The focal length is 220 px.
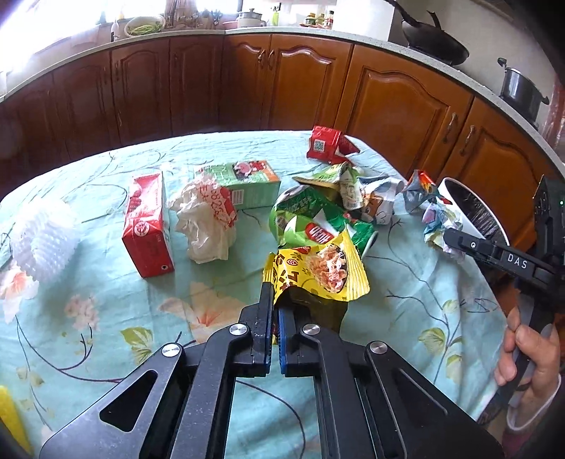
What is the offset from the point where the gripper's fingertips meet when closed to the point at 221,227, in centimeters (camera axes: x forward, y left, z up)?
(1.7, 3.5, 3.8)

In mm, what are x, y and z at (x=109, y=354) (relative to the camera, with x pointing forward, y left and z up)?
(104, 115, -86)

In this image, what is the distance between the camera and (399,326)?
14.9 cm

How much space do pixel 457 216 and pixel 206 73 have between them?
4.759 ft

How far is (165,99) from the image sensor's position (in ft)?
3.33

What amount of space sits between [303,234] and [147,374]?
0.14 metres

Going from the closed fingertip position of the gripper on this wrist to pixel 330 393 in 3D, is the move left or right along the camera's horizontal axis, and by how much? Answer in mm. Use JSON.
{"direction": "right", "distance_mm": 17}

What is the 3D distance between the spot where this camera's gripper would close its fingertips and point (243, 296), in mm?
36

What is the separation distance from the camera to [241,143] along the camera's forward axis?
0.33 metres

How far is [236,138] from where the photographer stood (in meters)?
0.34

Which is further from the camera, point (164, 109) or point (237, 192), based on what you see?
point (164, 109)

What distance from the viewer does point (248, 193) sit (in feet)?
0.69

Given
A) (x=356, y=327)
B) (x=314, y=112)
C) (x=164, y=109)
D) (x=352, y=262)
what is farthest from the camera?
(x=164, y=109)

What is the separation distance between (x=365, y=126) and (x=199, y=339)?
813 mm

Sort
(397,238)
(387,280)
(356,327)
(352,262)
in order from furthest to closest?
(397,238)
(387,280)
(356,327)
(352,262)

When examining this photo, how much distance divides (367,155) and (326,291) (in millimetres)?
340

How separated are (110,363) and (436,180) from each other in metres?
0.84

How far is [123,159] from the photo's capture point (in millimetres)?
264

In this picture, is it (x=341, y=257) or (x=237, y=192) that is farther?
(x=237, y=192)

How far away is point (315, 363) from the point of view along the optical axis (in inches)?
2.59

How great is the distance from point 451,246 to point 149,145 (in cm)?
44.2

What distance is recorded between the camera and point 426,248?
218 millimetres

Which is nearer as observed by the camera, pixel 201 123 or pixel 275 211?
pixel 275 211

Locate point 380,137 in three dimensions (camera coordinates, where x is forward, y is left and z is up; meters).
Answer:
(0.655, -0.384, 0.335)

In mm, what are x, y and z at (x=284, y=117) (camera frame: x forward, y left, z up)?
(946, -61, 552)

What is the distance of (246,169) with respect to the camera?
22.2 cm

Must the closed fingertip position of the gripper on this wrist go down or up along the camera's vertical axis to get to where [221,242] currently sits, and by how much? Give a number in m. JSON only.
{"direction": "up", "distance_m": 0.028}
